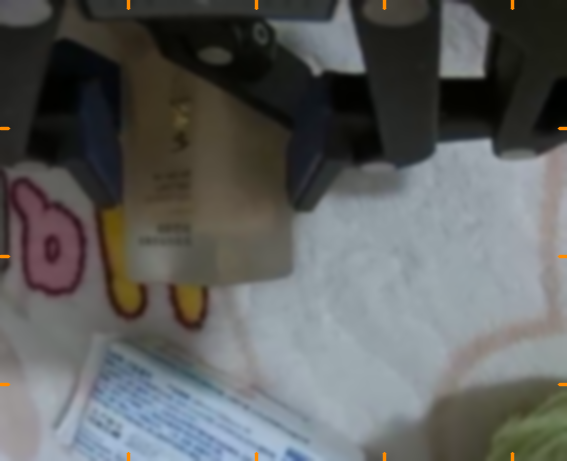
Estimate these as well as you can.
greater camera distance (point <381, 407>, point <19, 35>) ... Point <381, 407>.
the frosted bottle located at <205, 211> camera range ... 15 cm.
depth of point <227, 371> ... 18 cm.
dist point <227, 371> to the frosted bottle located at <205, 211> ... 5 cm.
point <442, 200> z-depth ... 17 cm.
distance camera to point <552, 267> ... 16 cm.
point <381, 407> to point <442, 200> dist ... 6 cm.
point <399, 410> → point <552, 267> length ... 6 cm.
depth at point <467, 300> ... 16 cm.
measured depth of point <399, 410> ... 17 cm.
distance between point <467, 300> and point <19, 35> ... 13 cm.
